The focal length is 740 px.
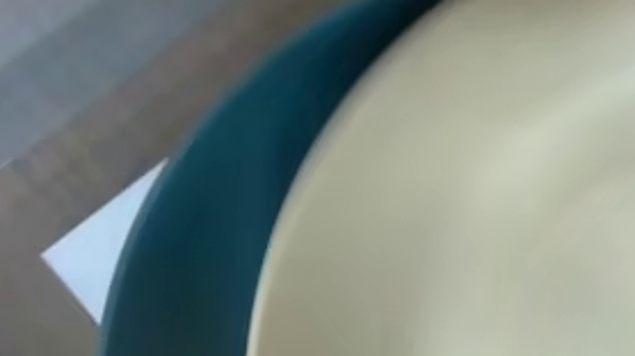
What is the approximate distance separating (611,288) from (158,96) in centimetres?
13.3

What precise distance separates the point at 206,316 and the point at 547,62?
98mm

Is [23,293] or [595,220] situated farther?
[23,293]

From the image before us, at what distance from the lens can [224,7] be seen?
0.705 ft

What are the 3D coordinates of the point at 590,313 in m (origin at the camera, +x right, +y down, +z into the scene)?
(0.067, 0.033, 0.175)

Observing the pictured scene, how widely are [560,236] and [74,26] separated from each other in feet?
0.472

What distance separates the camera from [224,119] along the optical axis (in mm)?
167

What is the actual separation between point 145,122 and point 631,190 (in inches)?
5.22

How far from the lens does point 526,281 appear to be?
6.94 inches

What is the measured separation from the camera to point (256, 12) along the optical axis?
21.4 cm

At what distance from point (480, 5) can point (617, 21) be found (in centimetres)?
3.2

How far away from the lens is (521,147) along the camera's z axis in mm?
172

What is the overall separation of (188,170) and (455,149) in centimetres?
6.0

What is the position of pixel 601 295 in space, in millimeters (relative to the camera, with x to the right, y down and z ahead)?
(70, 29, 174)

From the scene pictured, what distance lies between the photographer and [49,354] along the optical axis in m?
0.222

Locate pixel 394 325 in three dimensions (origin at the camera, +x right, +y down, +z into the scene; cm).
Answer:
(1.8, 3.4, 17.0)

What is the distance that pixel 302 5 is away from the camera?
0.214 meters

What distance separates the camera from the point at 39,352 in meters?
0.222

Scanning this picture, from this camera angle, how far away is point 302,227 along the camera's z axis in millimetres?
160

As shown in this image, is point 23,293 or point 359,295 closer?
point 359,295

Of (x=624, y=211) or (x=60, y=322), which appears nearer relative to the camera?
(x=624, y=211)
